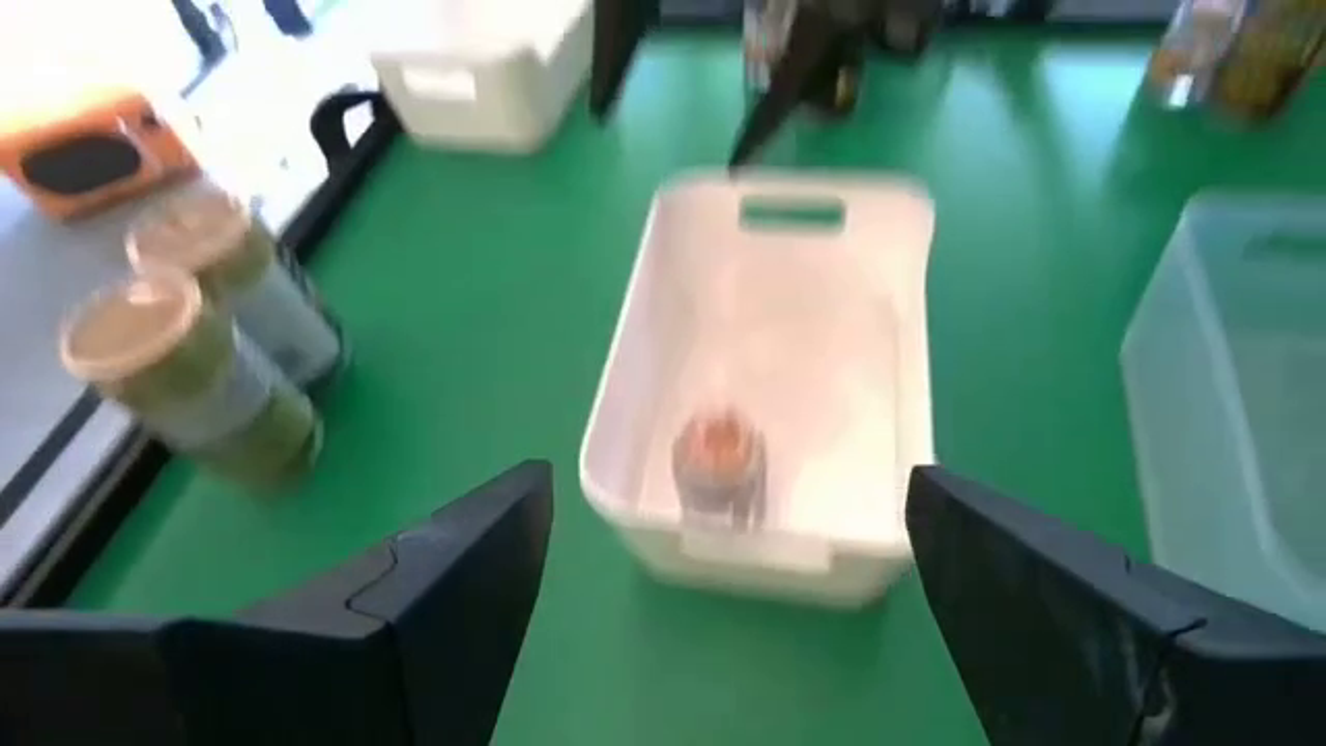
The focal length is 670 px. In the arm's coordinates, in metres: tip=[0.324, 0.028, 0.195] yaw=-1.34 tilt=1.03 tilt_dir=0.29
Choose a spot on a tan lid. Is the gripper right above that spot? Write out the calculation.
Tan lid: at (127, 328)
Spot straight below the gripper: (747, 744)
Error right in the picture ≈ -0.253 m
Error up in the picture ≈ 0.143 m
Picture right, in the arm's axes = (cos(yaw), sin(yaw)) = (cos(-1.34), sin(-1.34)) = (0.229, -0.973)
Picture up, in the arm's axes = (-sin(yaw), cos(yaw)) = (0.973, 0.229)
Move = error right * picture right + error up * picture up = -0.253 * (0.229, -0.973) + 0.143 * (0.973, 0.229) = (0.081, 0.279) m
New position = tip + move = (0.324, 0.028) + (0.081, 0.279) = (0.405, 0.307) m
Distance to move = sqrt(0.081^2 + 0.279^2) = 0.291 m
Lined up (within 0.02 m)? 0.291 >= 0.02, so no
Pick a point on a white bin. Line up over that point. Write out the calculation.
White bin: at (771, 322)
Spot straight below the gripper: (747, 744)
Error right in the picture ≈ 0.030 m
Error up in the picture ≈ 0.215 m
Picture right, in the arm's axes = (cos(yaw), sin(yaw)) = (cos(-1.34), sin(-1.34)) = (0.229, -0.973)
Picture up, in the arm's axes = (-sin(yaw), cos(yaw)) = (0.973, 0.229)
Move = error right * picture right + error up * picture up = 0.030 * (0.229, -0.973) + 0.215 * (0.973, 0.229) = (0.216, 0.020) m
New position = tip + move = (0.324, 0.028) + (0.216, 0.020) = (0.540, 0.048) m
Distance to move = sqrt(0.216^2 + 0.020^2) = 0.217 m
Lined up already (within 0.02 m)? 0.217 >= 0.02, so no
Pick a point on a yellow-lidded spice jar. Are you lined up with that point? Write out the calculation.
Yellow-lidded spice jar: at (162, 353)
Spot straight below the gripper: (747, 744)
Error right in the picture ≈ -0.230 m
Error up in the picture ≈ 0.128 m
Picture right, in the arm's axes = (cos(yaw), sin(yaw)) = (cos(-1.34), sin(-1.34)) = (0.229, -0.973)
Picture up, in the arm's axes = (-sin(yaw), cos(yaw)) = (0.973, 0.229)
Move = error right * picture right + error up * picture up = -0.230 * (0.229, -0.973) + 0.128 * (0.973, 0.229) = (0.072, 0.253) m
New position = tip + move = (0.324, 0.028) + (0.072, 0.253) = (0.396, 0.281) m
Distance to move = sqrt(0.072^2 + 0.253^2) = 0.263 m
Lined up (within 0.02 m)? 0.263 >= 0.02, so no
